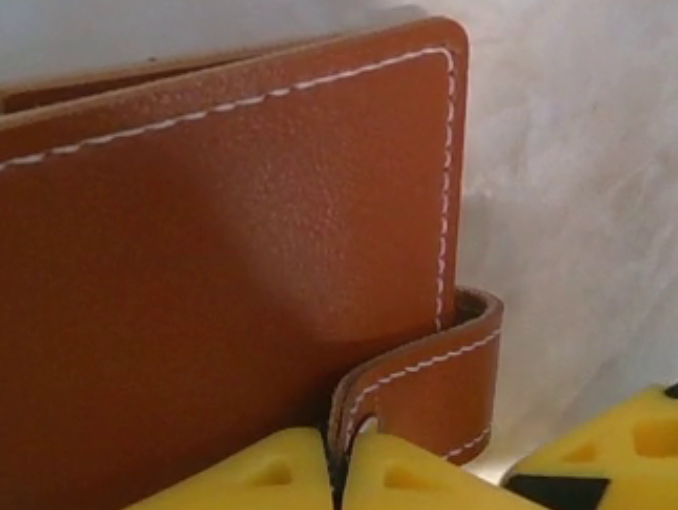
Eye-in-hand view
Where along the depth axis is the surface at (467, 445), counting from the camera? Around 120 millimeters.
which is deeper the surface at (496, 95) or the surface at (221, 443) It would be the surface at (496, 95).
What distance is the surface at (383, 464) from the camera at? Its depth is about 85 millimeters.
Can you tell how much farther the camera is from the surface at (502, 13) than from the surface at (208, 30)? Around 27 millimeters, I think.
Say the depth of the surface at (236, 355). Looks like 89 millimeters.
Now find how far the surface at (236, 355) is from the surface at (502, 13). Roughly 65 millimeters in a straight line.
